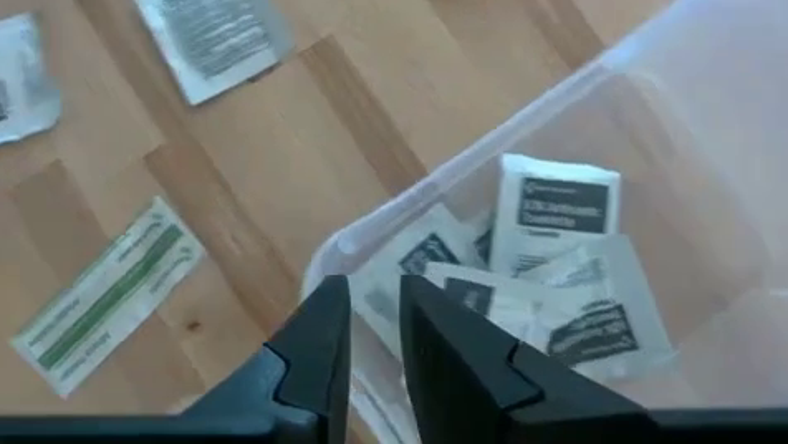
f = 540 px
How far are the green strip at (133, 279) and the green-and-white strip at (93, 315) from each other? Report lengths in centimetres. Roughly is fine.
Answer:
2
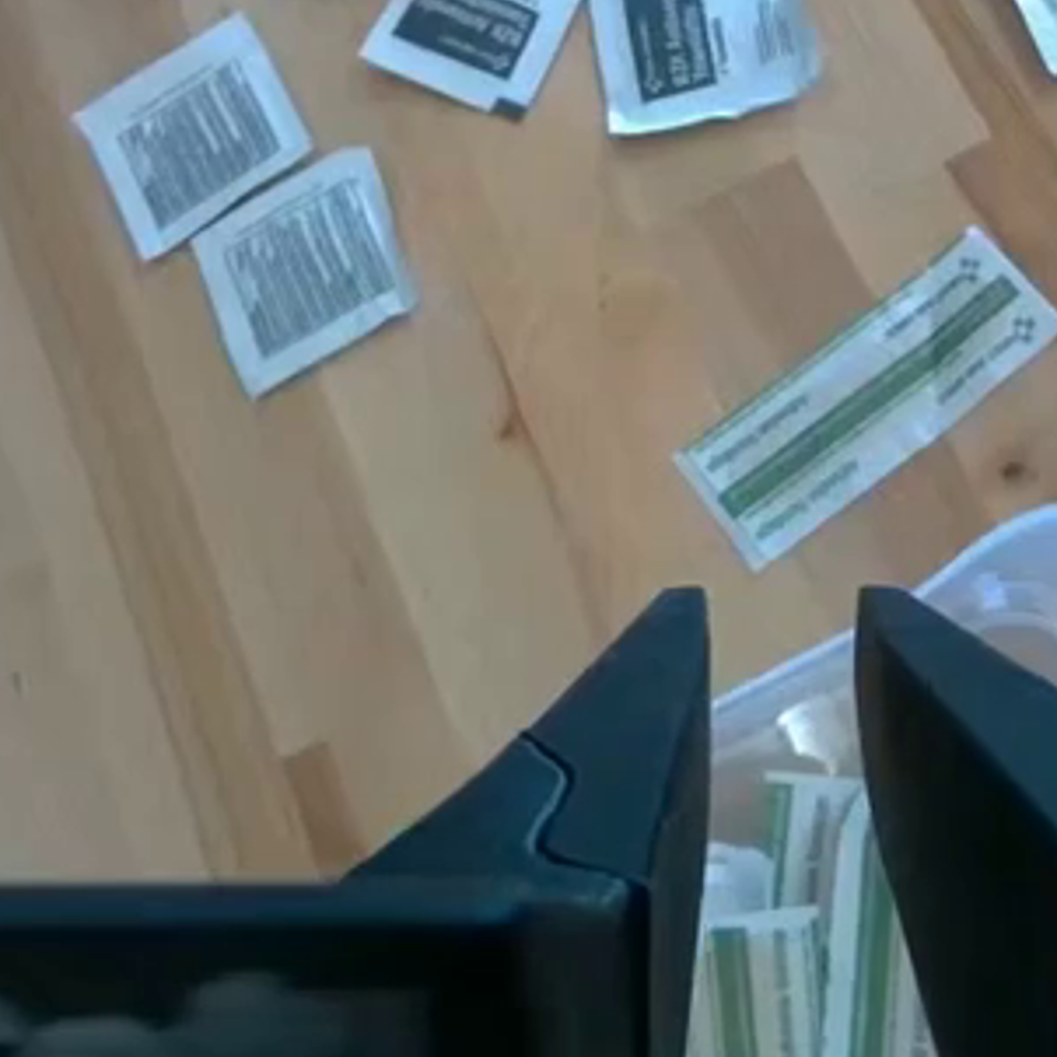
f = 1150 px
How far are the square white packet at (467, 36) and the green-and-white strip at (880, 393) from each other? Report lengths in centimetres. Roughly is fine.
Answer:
15
